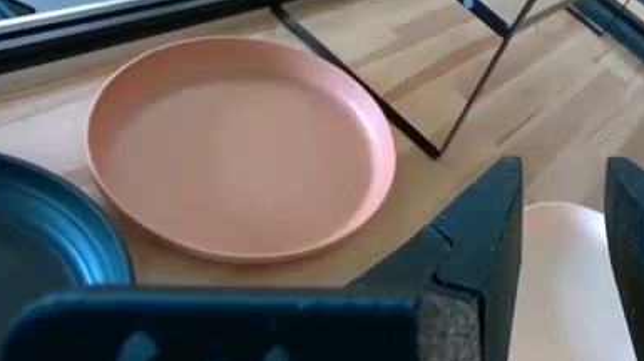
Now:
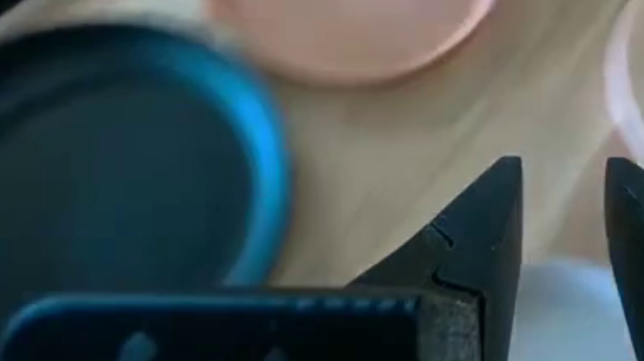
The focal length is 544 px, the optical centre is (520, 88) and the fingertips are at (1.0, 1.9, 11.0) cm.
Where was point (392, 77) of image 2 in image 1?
[260, 259]
